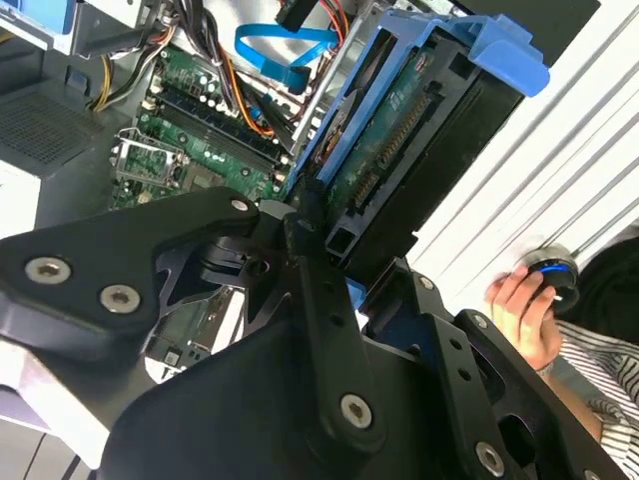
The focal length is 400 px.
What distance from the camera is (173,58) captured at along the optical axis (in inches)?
15.02

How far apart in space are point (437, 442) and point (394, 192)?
70 mm

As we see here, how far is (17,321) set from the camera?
6.2cm

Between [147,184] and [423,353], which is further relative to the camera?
[147,184]

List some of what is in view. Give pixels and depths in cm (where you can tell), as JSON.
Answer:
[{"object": "motherboard", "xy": [189, 141], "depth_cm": 42.7}, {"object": "blue flat cable", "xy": [286, 45]}]

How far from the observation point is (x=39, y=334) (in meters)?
0.06

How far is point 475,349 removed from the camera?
0.373 feet

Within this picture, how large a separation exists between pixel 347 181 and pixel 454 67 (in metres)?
0.05

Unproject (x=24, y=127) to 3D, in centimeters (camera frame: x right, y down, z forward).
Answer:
(-25.2, -9.4, 33.6)

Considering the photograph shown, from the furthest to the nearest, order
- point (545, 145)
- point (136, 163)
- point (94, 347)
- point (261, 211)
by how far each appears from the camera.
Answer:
1. point (136, 163)
2. point (545, 145)
3. point (261, 211)
4. point (94, 347)

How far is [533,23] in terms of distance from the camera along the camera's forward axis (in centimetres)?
20.6

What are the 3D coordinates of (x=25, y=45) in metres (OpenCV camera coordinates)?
(-0.275, -0.180, 0.367)

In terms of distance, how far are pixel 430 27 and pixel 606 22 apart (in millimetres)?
343

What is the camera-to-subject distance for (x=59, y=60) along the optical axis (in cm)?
39.8

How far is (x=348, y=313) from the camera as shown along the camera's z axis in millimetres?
88

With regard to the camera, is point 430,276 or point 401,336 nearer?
point 401,336

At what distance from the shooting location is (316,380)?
2.65 inches
